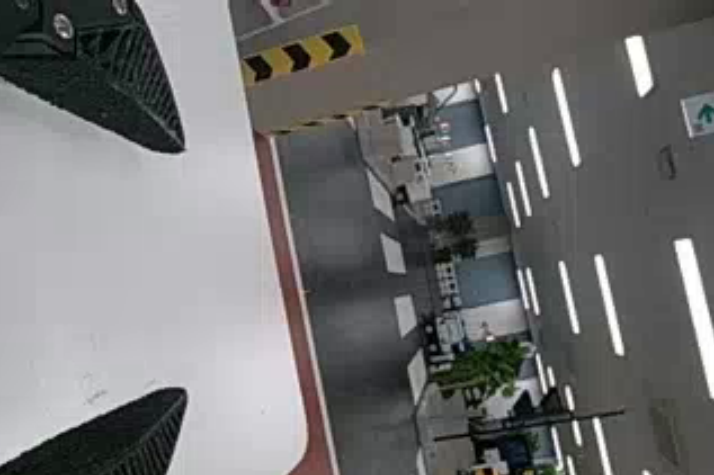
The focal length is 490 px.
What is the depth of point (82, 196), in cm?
32.1
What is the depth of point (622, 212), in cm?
500.9
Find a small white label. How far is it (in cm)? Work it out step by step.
Location: (708, 115)
Opposite edges: (704, 95), (712, 133)
Apparent size = √((712 − 704)² + (133 − 95)²) = 39 px
Physical size ≈ 21.6 cm
Distance = focal length × physical size ÷ apparent size = 490 × 21.6 ÷ 39 = 271.4 cm
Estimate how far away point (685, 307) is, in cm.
397.0
